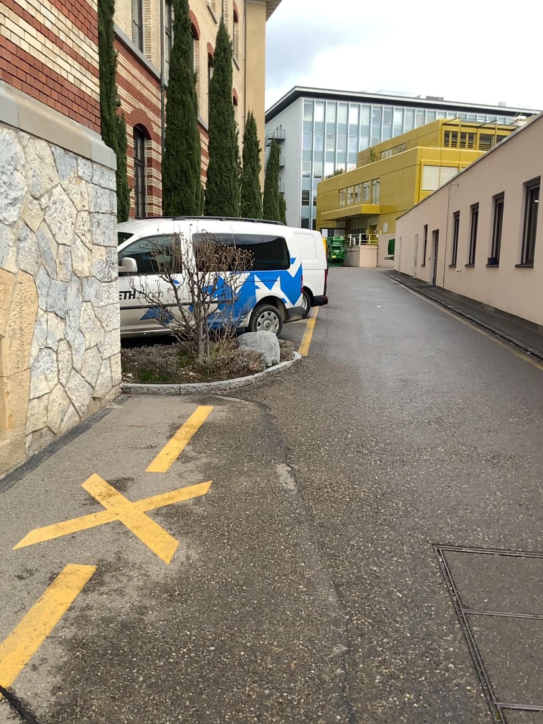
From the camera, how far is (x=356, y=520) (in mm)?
3434

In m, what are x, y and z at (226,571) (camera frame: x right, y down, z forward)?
(-0.21, 1.03, 2.84)

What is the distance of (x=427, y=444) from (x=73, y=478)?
262cm

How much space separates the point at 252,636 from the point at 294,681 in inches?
11.1

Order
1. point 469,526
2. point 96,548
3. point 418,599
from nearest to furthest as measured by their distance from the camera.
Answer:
point 418,599, point 96,548, point 469,526

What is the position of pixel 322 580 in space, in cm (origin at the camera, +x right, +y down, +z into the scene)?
(24, 105, 281)

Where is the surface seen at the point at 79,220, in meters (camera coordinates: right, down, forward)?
(-1.56, -1.09, 4.89)

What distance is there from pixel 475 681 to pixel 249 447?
256 centimetres

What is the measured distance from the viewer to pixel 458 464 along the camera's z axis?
14.1 ft

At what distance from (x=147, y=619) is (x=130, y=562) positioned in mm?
456

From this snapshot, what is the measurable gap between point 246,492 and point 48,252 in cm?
227

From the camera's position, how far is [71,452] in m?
4.29

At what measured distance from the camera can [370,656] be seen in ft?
7.59

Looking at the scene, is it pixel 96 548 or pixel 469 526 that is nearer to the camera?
pixel 96 548

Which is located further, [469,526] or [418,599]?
[469,526]

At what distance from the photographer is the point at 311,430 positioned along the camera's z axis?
498 centimetres

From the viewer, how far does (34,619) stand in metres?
2.41

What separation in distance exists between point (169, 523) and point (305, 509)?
80cm

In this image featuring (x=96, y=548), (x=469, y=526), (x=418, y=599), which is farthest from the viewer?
(x=469, y=526)

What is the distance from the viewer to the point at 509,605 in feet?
8.77

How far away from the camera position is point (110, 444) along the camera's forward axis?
14.7 feet

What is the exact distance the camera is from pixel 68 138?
4.58m
